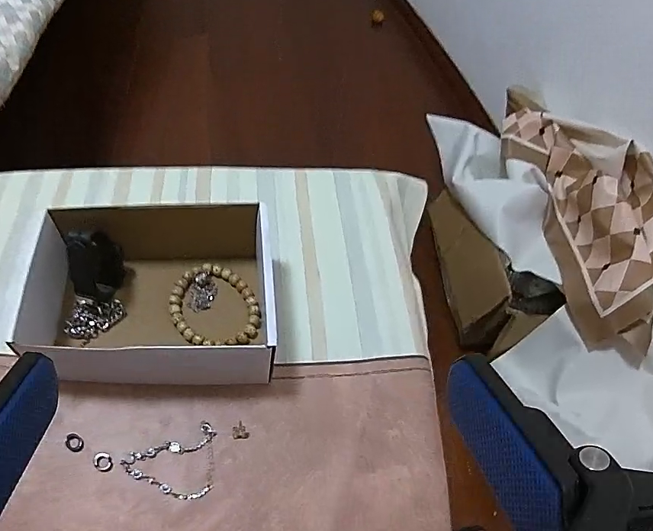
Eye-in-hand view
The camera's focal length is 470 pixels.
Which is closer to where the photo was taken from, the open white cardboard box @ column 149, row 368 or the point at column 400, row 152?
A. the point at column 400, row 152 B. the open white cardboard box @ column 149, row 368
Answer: B.
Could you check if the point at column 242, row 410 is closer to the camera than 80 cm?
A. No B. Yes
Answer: B.
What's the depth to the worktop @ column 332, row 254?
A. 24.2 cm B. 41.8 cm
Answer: B.
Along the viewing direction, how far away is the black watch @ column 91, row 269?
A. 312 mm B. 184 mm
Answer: A.
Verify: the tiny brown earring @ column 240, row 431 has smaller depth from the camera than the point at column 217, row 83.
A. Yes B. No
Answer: A.
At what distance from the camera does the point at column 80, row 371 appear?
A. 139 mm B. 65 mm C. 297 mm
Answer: C.
